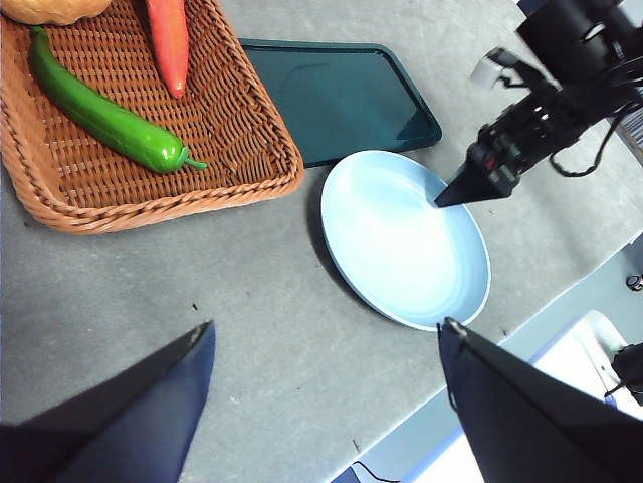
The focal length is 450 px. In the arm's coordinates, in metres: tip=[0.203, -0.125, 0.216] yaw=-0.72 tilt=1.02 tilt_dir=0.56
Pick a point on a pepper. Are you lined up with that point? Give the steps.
Pepper: pixel (101, 113)
Where the gripper would land if lowered straight down: (187, 454)
Offset right in the picture ≈ -0.107 m
Offset up in the picture ≈ 0.209 m
Picture right, in the arm's axes = (cos(yaw), sin(yaw)) = (cos(-0.72), sin(-0.72)) = (0.752, -0.659)
Picture up, in the arm's axes = (-sin(yaw), cos(yaw)) = (0.659, 0.752)
Move = offset right × picture right + offset up × picture up = -0.107 × (0.752, -0.659) + 0.209 × (0.659, 0.752) = (0.057, 0.228) m
New position = tip + move = (0.203, -0.125) + (0.057, 0.228) = (0.260, 0.103) m
Distance to move = √(0.057² + 0.228²) = 0.235 m
Lined up (within 0.02 m)? 0.235 ≥ 0.02, so no
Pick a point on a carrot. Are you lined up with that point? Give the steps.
Carrot: pixel (169, 42)
Where the gripper would land if lowered straight down: (187, 454)
Offset right in the picture ≈ -0.080 m
Offset up in the picture ≈ 0.311 m
Picture right, in the arm's axes = (cos(yaw), sin(yaw)) = (cos(-0.72), sin(-0.72)) = (0.752, -0.659)
Picture up, in the arm's axes = (-sin(yaw), cos(yaw)) = (0.659, 0.752)
Move = offset right × picture right + offset up × picture up = -0.080 × (0.752, -0.659) + 0.311 × (0.659, 0.752) = (0.145, 0.287) m
New position = tip + move = (0.203, -0.125) + (0.145, 0.287) = (0.348, 0.162) m
Distance to move = √(0.145² + 0.287²) = 0.322 m
Lined up (within 0.02 m)? 0.322 ≥ 0.02, so no
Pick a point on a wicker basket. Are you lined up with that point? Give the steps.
Wicker basket: pixel (232, 171)
Where the gripper would land if lowered straight down: (187, 454)
Offset right in the picture ≈ -0.005 m, after correcting for the viewing angle (in raw pixels, the point is right of the landing spot)
Offset up in the picture ≈ 0.218 m
Picture right, in the arm's axes = (cos(yaw), sin(yaw)) = (cos(-0.72), sin(-0.72)) = (0.752, -0.659)
Picture up, in the arm's axes = (-sin(yaw), cos(yaw)) = (0.659, 0.752)
Move = offset right × picture right + offset up × picture up = -0.005 × (0.752, -0.659) + 0.218 × (0.659, 0.752) = (0.140, 0.167) m
New position = tip + move = (0.203, -0.125) + (0.140, 0.167) = (0.343, 0.042) m
Distance to move = √(0.140² + 0.167²) = 0.218 m
Lined up (within 0.02 m)? 0.218 ≥ 0.02, so no
